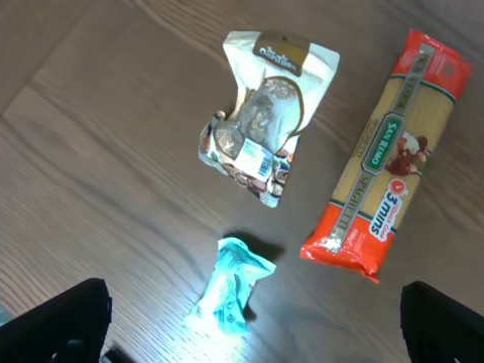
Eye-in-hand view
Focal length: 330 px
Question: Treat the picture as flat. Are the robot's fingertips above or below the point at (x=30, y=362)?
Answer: The robot's fingertips appear above the point at (x=30, y=362) in the picture.

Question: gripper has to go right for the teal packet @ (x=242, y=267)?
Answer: No.

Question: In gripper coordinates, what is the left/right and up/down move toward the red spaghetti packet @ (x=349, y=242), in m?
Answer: Go 0.111 metres to the right and 0.159 metres down.

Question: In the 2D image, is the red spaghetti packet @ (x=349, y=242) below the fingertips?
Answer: No.

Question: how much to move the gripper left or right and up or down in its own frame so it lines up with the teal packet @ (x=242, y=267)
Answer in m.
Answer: To center the teal packet @ (x=242, y=267) on the tool axis, the gripper moves 0.013 metres to the left and 0.180 metres down.

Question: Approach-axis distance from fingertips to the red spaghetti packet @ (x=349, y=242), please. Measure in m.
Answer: Estimated 0.242 metres.

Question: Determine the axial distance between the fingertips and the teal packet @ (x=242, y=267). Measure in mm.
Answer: About 222 millimetres along the axis.

